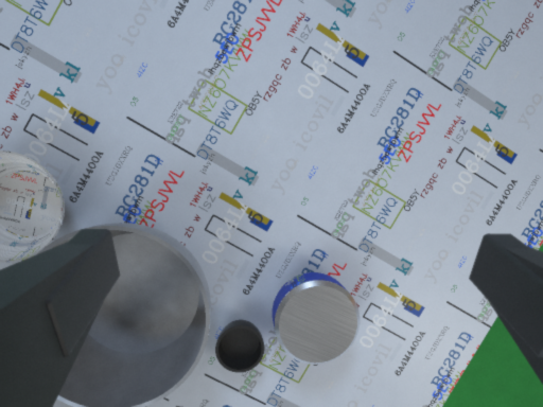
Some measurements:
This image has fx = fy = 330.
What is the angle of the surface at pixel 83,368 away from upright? 13°
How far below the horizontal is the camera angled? 83°
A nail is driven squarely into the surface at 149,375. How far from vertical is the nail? 77°
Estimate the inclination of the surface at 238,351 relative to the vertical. 90°
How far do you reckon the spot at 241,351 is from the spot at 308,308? 90 millimetres
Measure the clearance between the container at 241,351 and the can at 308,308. 14 millimetres
